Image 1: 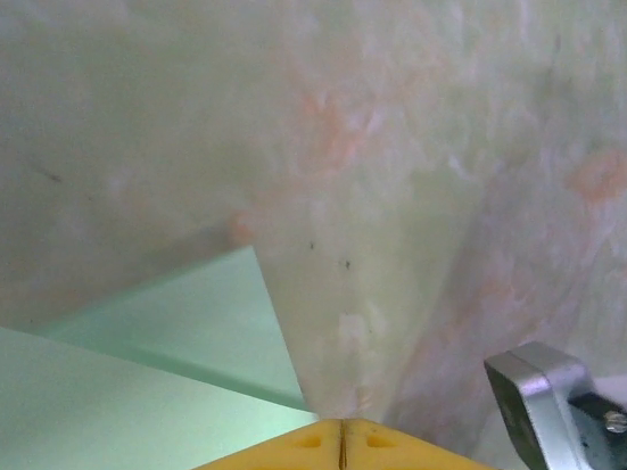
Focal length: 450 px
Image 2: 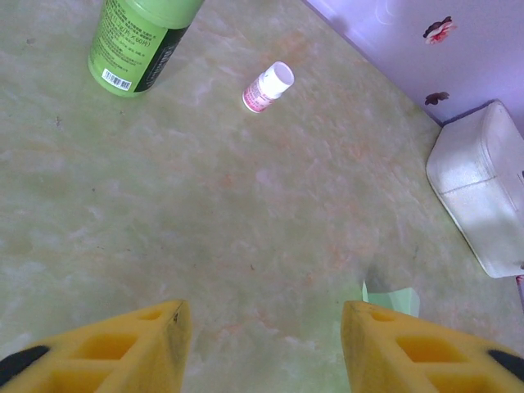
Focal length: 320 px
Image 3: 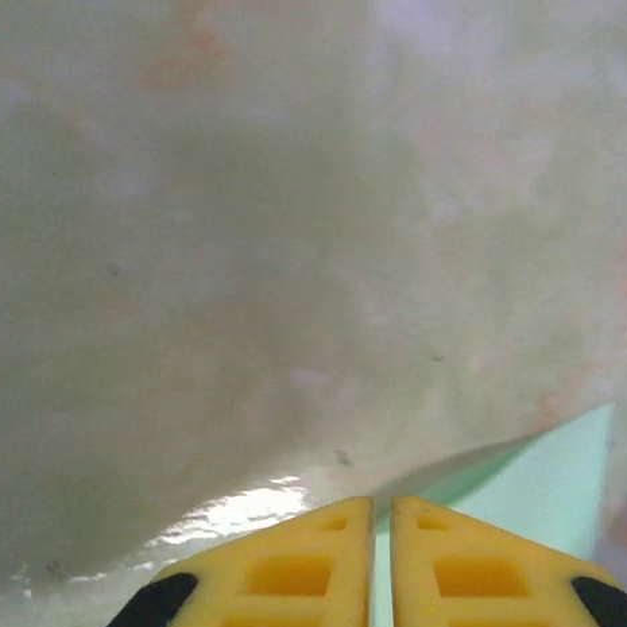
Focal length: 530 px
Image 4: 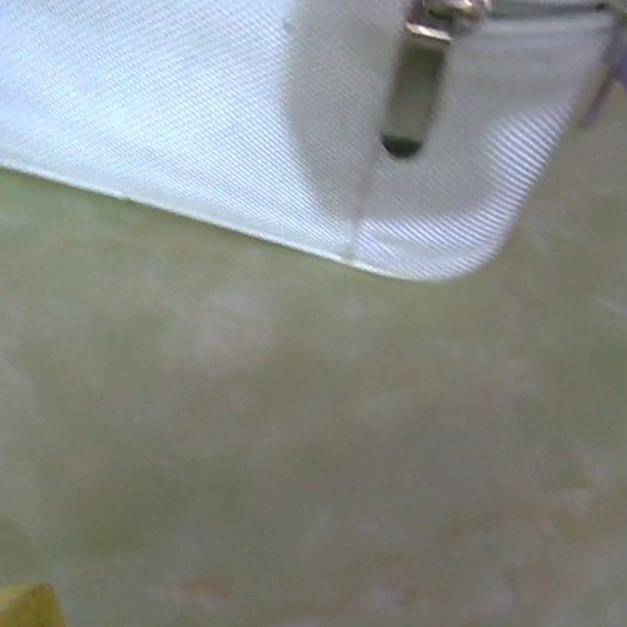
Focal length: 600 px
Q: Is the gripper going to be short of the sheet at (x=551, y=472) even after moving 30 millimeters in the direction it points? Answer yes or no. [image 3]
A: yes
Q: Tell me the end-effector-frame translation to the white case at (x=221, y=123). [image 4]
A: 32 millimeters to the left, then 65 millimeters up, then 106 millimeters forward
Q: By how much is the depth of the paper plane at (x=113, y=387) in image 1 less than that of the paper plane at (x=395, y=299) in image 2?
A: 271 millimeters
